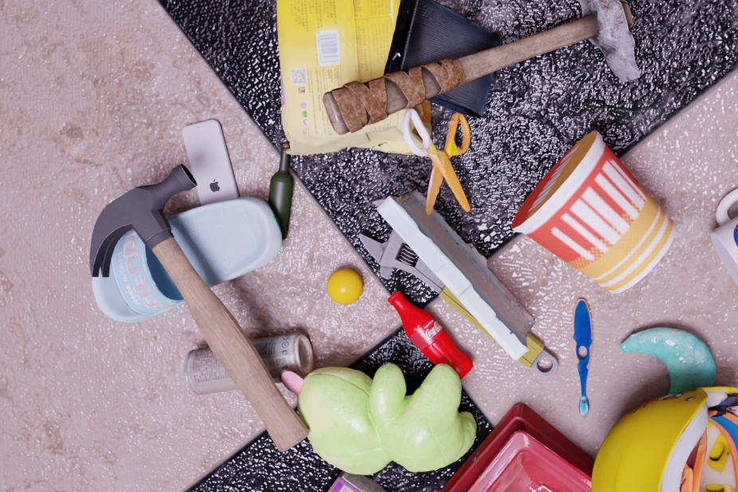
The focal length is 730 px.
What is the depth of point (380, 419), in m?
0.739
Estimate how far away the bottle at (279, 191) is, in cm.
80.7
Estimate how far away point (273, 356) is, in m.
0.805
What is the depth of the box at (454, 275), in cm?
74.2
